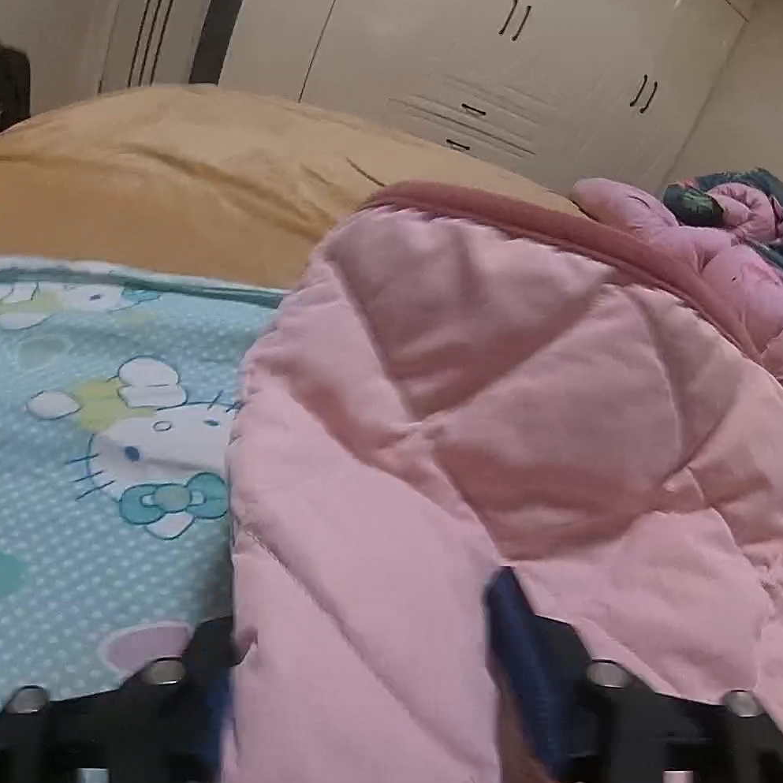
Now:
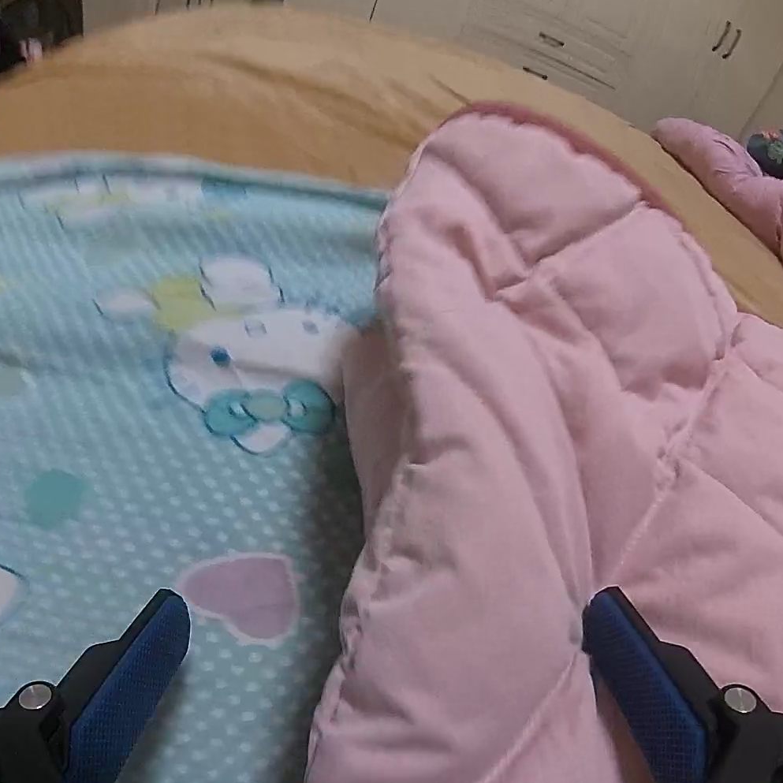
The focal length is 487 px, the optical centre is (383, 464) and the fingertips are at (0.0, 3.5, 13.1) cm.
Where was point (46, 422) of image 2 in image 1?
out of view
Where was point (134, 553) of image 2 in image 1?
[64, 623]
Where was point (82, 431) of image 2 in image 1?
[18, 520]
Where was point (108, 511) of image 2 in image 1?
[42, 587]
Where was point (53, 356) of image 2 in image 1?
out of view
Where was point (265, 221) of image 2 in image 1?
[175, 325]
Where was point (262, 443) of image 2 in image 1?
[169, 529]
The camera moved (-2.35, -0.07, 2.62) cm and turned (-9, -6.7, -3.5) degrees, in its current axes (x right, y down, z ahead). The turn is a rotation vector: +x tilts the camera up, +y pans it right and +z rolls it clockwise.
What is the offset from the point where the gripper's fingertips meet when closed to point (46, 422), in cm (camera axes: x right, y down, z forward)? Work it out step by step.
Same point in image 1: out of view, so can't triangulate
Depth by eye ≈ 14.7 cm
Right of the camera ≈ -12.4 cm
Down from the camera ≈ -1.6 cm
Offset = (right, down, depth) − fingertips = (-12.4, -1.6, 14.7) − (0.0, 3.5, 13.1) = (-12.4, -5.1, 1.6) cm
Between the fingers? no
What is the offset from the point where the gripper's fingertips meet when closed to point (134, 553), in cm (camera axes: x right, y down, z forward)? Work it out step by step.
Same point in image 1: (64, 623)
Lens distortion: too large to triangulate
Depth by eye ≈ 13.8 cm
Right of the camera ≈ -7.9 cm
Down from the camera ≈ 2.8 cm
Offset = (right, down, depth) − fingertips = (-7.9, 2.8, 13.8) − (0.0, 3.5, 13.1) = (-7.9, -0.7, 0.7) cm
Between the fingers? no
